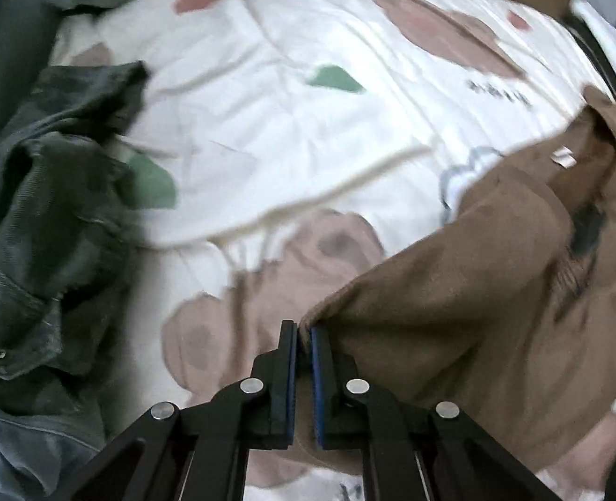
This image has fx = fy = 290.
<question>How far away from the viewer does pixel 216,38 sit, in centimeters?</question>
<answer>25 cm</answer>
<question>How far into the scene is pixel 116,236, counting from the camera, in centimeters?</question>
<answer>17 cm</answer>
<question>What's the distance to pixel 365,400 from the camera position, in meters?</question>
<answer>0.07 m</answer>
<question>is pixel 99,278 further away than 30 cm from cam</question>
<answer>no</answer>
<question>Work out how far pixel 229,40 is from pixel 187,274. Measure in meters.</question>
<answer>0.26 m</answer>
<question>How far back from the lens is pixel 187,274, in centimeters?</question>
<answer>21 cm</answer>
